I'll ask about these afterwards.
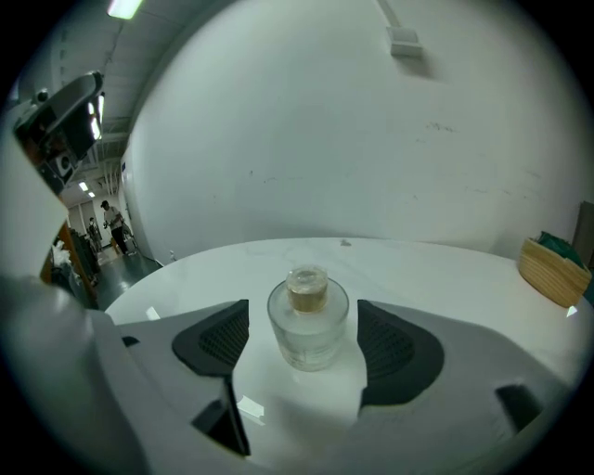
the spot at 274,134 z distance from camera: 391mm
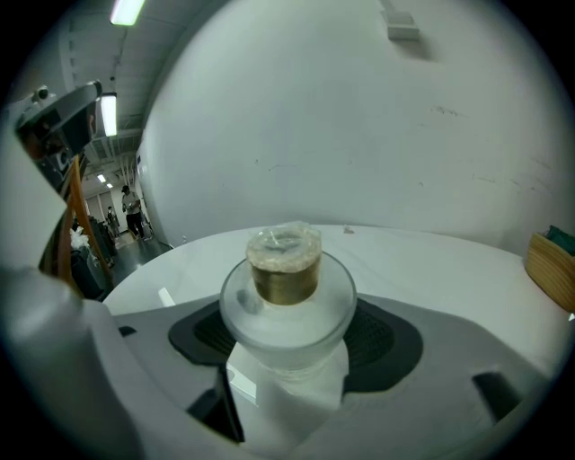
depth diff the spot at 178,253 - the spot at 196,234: -723mm
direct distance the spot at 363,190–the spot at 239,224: 571mm
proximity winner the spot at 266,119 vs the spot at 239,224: the spot at 266,119
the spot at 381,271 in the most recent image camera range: 232mm
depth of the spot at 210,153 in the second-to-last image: 521mm
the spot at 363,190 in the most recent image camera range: 337mm
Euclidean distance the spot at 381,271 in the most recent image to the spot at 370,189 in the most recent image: 217mm
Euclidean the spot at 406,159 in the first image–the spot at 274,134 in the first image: 394mm
